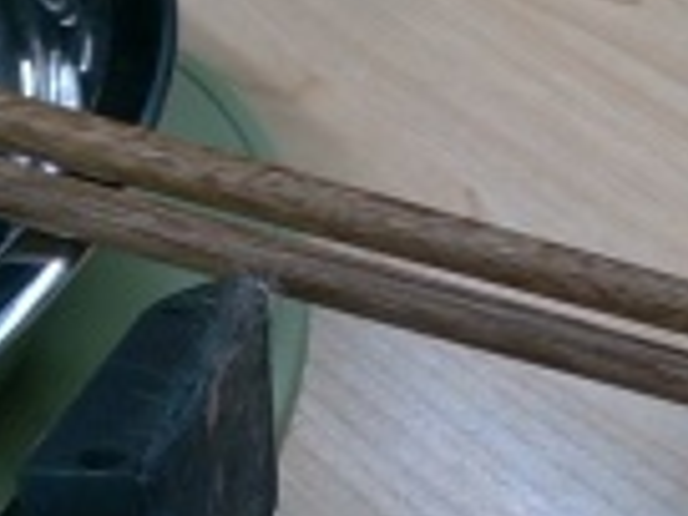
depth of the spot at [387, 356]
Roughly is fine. 161 mm
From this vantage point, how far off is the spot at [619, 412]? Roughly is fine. 151 mm
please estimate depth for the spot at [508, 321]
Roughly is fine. 92 mm
